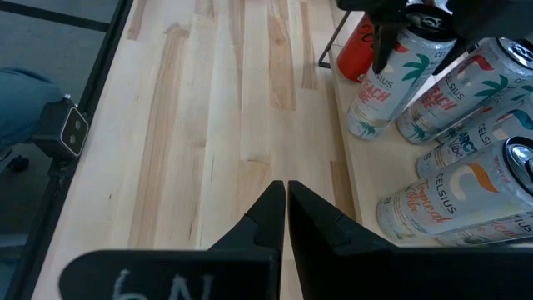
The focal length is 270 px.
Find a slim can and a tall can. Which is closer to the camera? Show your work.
Slim can: at (495, 69), depth ≈ 27.0 cm
Tall can: at (478, 192), depth ≈ 20.5 cm
Comparison: 20.5 < 27.0
Answer: tall can
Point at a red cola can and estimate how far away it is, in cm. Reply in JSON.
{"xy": [354, 61], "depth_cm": 38.7}
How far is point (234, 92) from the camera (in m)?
0.411
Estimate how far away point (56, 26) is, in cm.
139.8
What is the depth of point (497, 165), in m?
0.194
